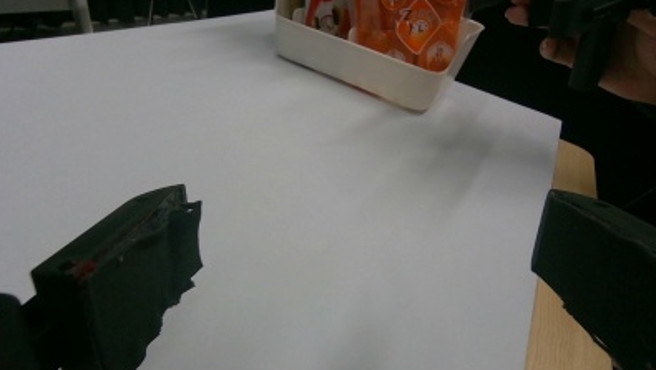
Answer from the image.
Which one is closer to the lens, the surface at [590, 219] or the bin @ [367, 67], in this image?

the surface at [590, 219]

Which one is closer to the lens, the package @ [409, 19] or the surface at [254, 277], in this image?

the surface at [254, 277]

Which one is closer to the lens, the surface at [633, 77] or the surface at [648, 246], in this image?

the surface at [648, 246]

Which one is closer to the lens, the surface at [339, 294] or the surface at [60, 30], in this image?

the surface at [339, 294]

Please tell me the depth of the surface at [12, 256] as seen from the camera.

17.6 cm

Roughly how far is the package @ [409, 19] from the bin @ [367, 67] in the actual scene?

6.5 cm

